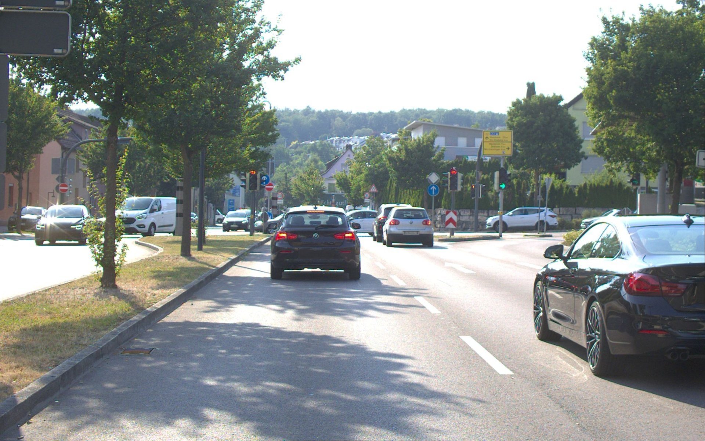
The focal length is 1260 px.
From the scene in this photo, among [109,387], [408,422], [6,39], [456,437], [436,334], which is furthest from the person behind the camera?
[436,334]

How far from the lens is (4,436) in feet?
25.2

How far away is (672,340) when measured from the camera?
9636 millimetres

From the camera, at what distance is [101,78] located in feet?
57.9

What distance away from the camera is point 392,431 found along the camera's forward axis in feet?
27.1

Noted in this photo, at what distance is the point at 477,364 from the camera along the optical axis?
38.8 ft

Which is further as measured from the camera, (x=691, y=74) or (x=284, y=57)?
(x=691, y=74)

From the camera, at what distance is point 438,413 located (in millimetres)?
8964

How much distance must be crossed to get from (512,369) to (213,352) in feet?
9.89

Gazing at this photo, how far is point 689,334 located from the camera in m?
9.63

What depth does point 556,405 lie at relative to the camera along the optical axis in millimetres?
9410

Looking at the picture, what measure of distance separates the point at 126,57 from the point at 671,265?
10.4m

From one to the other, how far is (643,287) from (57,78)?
11229mm

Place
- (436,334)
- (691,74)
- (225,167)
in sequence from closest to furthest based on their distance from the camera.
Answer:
(436,334) → (691,74) → (225,167)

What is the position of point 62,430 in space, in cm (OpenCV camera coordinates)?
(-189, 139, 825)

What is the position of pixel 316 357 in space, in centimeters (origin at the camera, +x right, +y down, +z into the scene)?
(-33, 137, 1228)

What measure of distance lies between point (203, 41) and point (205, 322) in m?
4.55

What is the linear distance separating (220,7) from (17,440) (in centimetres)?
1153

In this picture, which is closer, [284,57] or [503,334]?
[503,334]

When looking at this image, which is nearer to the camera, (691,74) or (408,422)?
(408,422)

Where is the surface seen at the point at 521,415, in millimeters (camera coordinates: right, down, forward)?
(1224, 1419, 9012)

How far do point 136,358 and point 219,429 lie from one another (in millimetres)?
3747

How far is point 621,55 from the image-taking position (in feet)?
125
